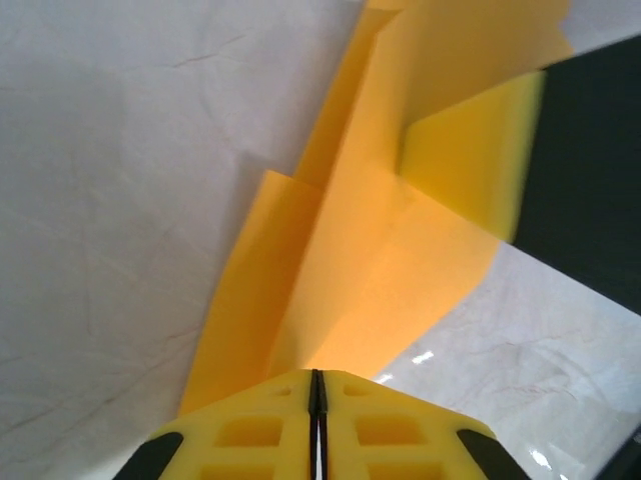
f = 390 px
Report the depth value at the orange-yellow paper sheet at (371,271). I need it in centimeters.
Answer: ~11.6 cm.
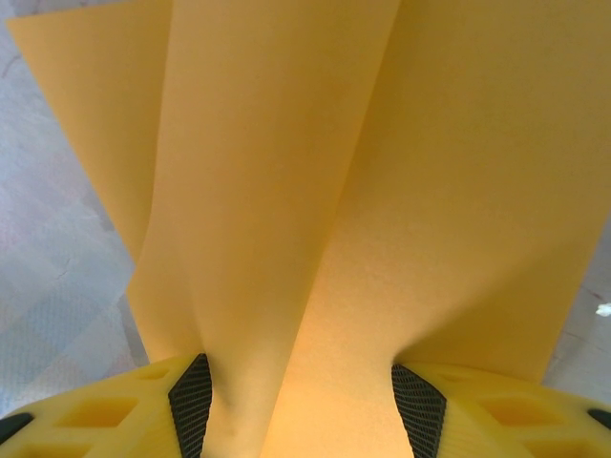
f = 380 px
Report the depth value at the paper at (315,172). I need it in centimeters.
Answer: ~6.1 cm.
